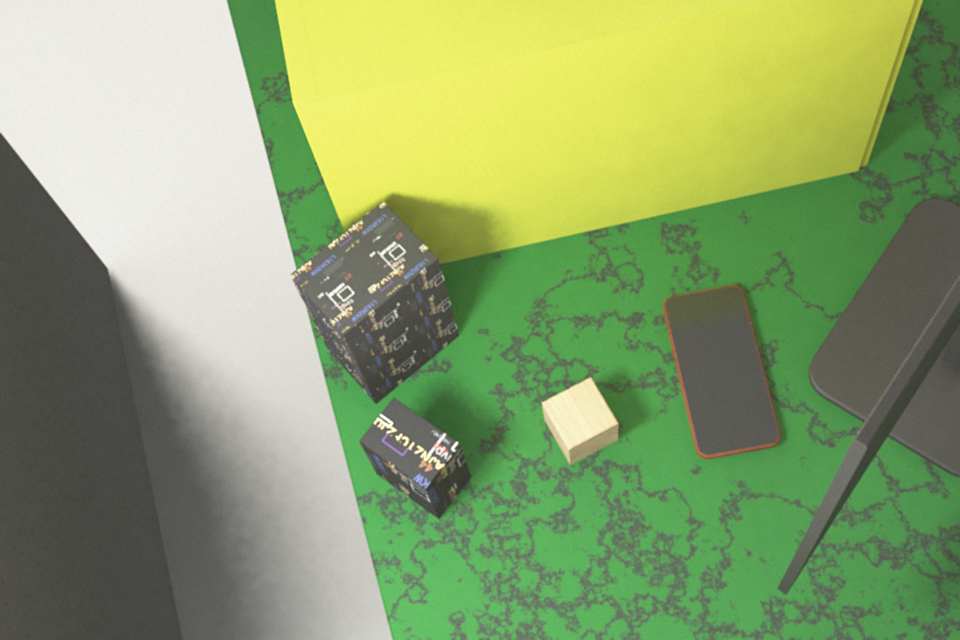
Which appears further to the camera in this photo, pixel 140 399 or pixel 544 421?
pixel 140 399

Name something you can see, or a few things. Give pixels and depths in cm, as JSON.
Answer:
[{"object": "box", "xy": [378, 301], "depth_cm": 111.6}]

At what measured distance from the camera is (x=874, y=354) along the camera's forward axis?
1.230 metres

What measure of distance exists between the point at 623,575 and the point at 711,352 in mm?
209

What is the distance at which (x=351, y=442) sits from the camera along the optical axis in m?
1.251

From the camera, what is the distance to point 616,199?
1.262 meters

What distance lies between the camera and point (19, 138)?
7.170 ft

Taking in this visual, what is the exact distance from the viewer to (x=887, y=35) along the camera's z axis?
1101mm

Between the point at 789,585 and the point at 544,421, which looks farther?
the point at 544,421

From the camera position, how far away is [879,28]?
1089 mm

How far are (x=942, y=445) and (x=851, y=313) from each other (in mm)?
136

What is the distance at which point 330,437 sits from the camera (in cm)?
196.0

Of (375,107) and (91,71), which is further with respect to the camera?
(91,71)

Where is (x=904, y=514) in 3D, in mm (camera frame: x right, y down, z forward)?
(350, 161, 1186)

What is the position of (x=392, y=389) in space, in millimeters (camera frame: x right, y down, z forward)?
(-77, 61, 1262)

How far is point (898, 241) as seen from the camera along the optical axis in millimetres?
1268

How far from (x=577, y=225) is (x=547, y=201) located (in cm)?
6.5

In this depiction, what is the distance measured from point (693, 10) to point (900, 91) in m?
0.390
